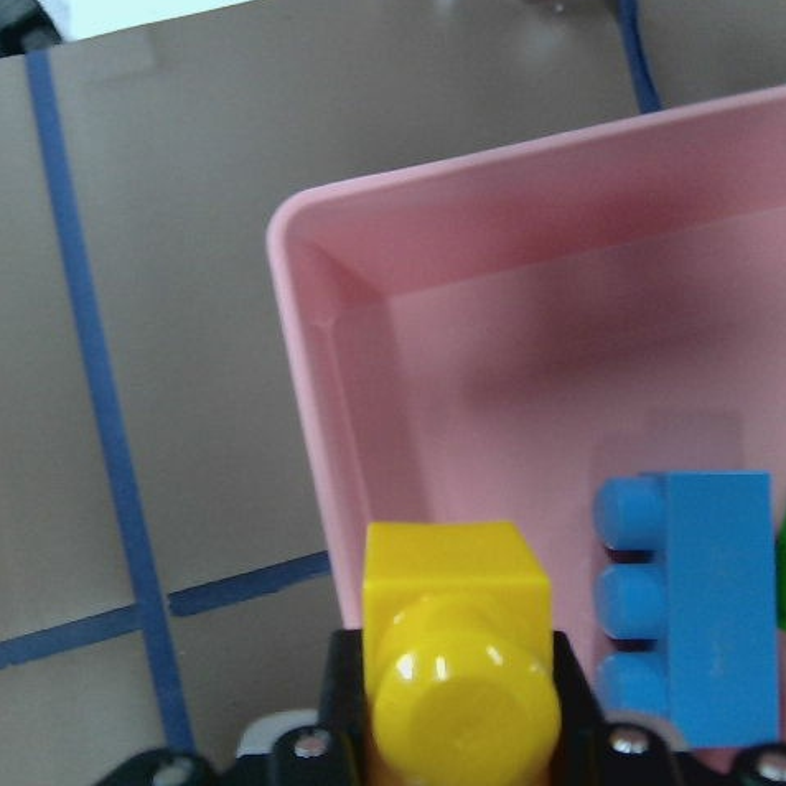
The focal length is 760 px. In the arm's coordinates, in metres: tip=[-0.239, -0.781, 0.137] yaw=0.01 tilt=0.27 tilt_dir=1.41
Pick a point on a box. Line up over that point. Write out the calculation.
Box: at (678, 290)
Going straight down, the gripper lands at: (418, 596)
Offset right in the image ≈ 0.109 m
Offset up in the image ≈ 0.120 m
Image right, in the arm's axes = (cos(yaw), sin(yaw)) = (cos(0.01), sin(0.01)) = (1.000, 0.010)
Image up, in the arm's axes = (-sin(yaw), cos(yaw)) = (-0.010, 1.000)
Move = offset right × image right + offset up × image up = 0.109 × (1.000, 0.010) + 0.120 × (-0.010, 1.000) = (0.108, 0.121) m
Target = tip + move = (-0.239, -0.781) + (0.108, 0.121) = (-0.131, -0.660) m
Length of the move = √(0.108² + 0.121²) = 0.162 m
Lined up already (within 0.02 m)? 0.162 ≥ 0.02, so no
